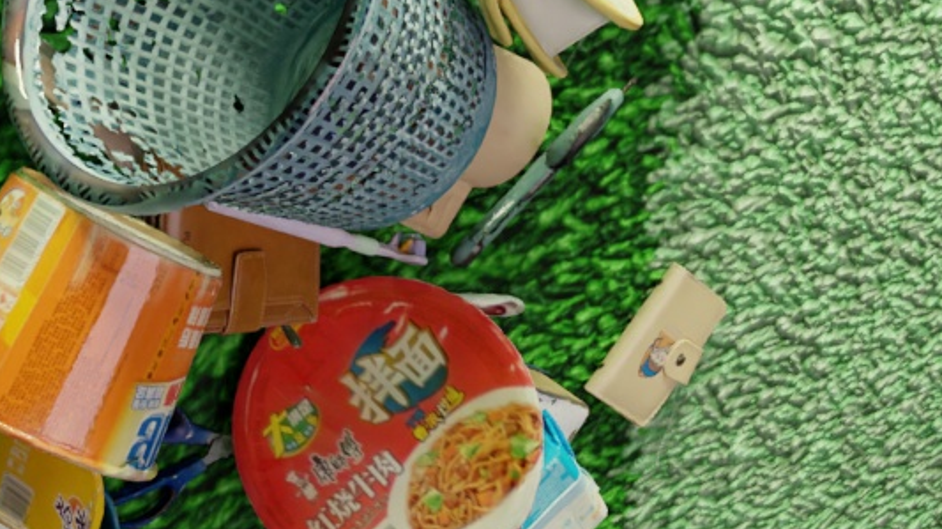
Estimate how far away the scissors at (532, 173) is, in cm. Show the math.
Edges: (621, 88), (451, 264)
Physical span across the line of sight ≈ 15.3 cm
Apparent span = √((621 - 451)² + (264 - 88)²) = 245 px
Focal length ≈ 1620 px
Depth = focal length × physical span / apparent span = 1620 × 15.3 / 245 = 101.2 cm
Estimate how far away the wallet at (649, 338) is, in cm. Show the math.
Edges: (706, 284), (616, 411)
Physical span across the line of sight ≈ 11.7 cm
Apparent span = √((706 - 616)² + (411 - 284)²) = 156 px
Depth = focal length × physical span / apparent span = 1620 × 11.7 / 156 = 121.5 cm
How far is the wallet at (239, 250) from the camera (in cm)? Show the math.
Edges: (151, 218), (314, 317)
Physical span across the line of sight ≈ 11.1 cm
Apparent span = √((314 - 151)² + (317 - 218)²) = 191 px
Depth = focal length × physical span / apparent span = 1620 × 11.1 / 191 = 94.1 cm
